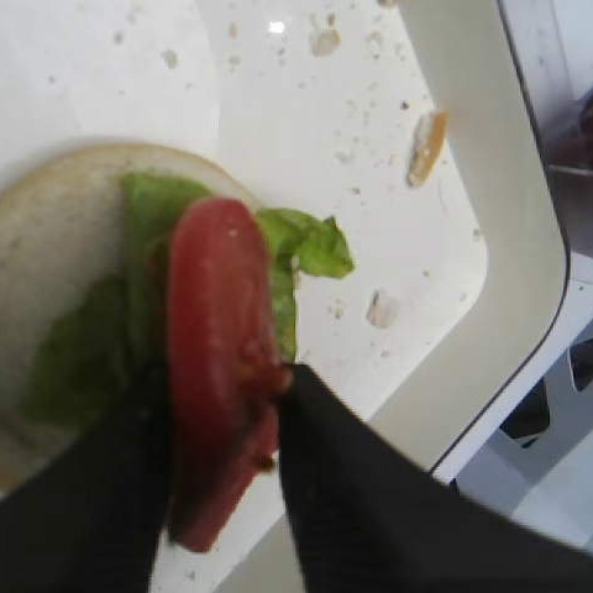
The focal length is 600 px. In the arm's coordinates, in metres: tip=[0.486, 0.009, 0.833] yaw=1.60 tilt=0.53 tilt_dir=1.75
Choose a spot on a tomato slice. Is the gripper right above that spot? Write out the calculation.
Tomato slice: pixel (220, 358)
Going straight down, the gripper lands at: (144, 336)
Gap right in the image ≈ -0.009 m, after correcting for the viewing angle (in raw pixels, the point is right of the landing spot)
Gap up in the image ≈ 0.018 m, after correcting for the viewing angle (in raw pixels, the point is below the landing spot)
Image right, in the arm's axes = (cos(yaw), sin(yaw)) = (cos(1.60), sin(1.60)) = (-0.029, 1.000)
Image up, in the arm's axes = (-sin(yaw), cos(yaw)) = (-1.000, -0.029)
Move = gap right × image right + gap up × image up = -0.009 × (-0.029, 1.000) + 0.018 × (-1.000, -0.029) = (-0.018, -0.010) m
Target = tip + move = (0.486, 0.009) + (-0.018, -0.010) = (0.468, -0.001) m
Distance to move = √((-0.018)² + (-0.010)²) = 0.021 m
Lined up (within 0.02 m)? 0.021 ≥ 0.02, so no
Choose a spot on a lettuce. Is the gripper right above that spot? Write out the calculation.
Lettuce: pixel (105, 358)
Going straight down, the gripper lands at: (144, 336)
Gap right in the image ≈ -0.015 m
Gap up in the image ≈ 0.003 m
Image right, in the arm's axes = (cos(yaw), sin(yaw)) = (cos(1.60), sin(1.60)) = (-0.029, 1.000)
Image up, in the arm's axes = (-sin(yaw), cos(yaw)) = (-1.000, -0.029)
Move = gap right × image right + gap up × image up = -0.015 × (-0.029, 1.000) + 0.003 × (-1.000, -0.029) = (-0.003, -0.015) m
Target = tip + move = (0.486, 0.009) + (-0.003, -0.015) = (0.483, -0.006) m
Distance to move = √((-0.003)² + (-0.015)²) = 0.015 m
Lined up (within 0.02 m)? 0.015 < 0.02, so yes
